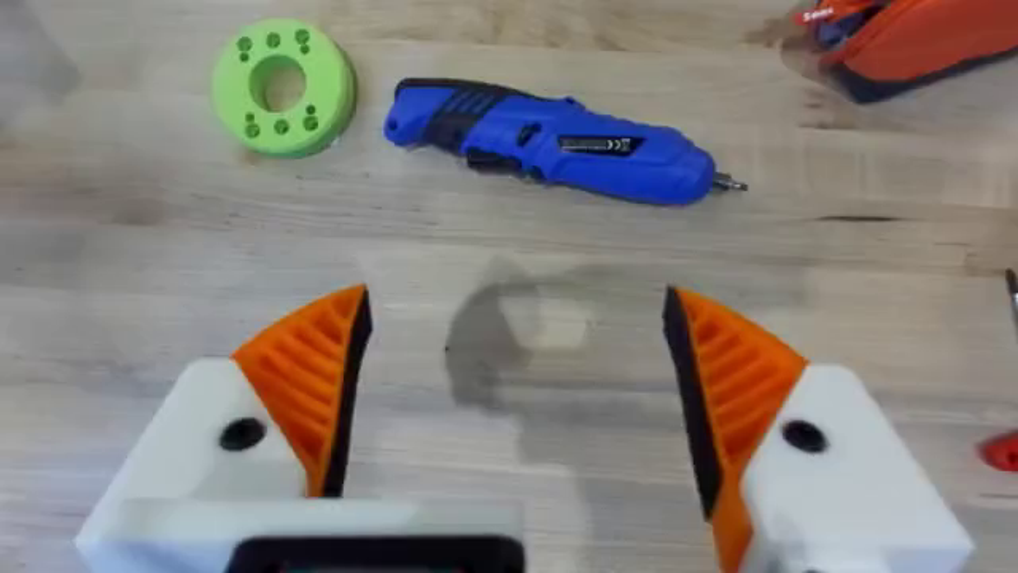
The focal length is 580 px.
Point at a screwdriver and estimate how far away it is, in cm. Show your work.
Pixel: (547, 144)
Endpoints: (390, 107), (728, 175)
Span in the image = sqrt((728 - 390)^2 + (175 - 107)^2) = 345 px
Actual span ≈ 21.8 cm
Distance from the camera = focal length * actual span / span in the image = 580 * 21.8 / 345 = 36.6 cm
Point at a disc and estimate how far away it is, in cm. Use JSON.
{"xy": [287, 88], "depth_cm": 39.1}
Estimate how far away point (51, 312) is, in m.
0.393
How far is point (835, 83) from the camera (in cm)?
38.1
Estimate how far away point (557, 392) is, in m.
0.380
